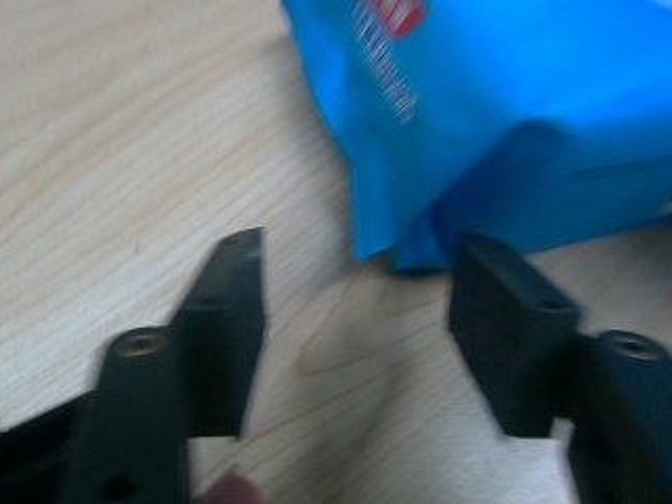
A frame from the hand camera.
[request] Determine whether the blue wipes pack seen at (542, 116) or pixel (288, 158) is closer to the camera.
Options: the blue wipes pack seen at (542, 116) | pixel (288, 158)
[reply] the blue wipes pack seen at (542, 116)
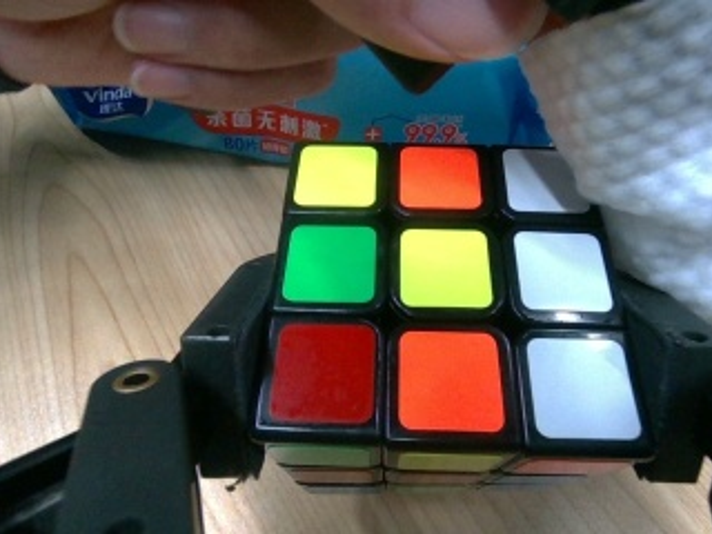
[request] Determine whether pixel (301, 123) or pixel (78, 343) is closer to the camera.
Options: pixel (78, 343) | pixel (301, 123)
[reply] pixel (78, 343)
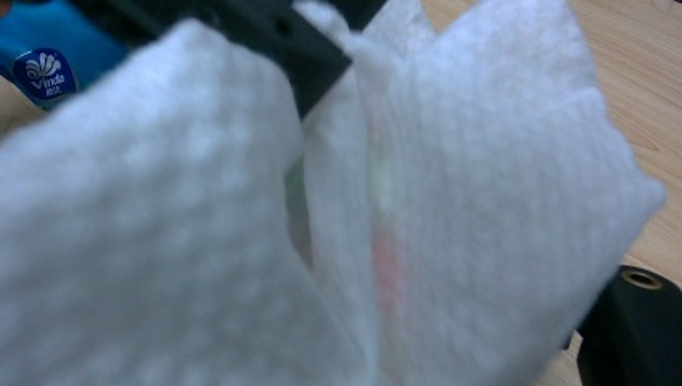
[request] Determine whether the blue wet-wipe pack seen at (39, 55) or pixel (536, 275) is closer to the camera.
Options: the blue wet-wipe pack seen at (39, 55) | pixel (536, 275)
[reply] pixel (536, 275)
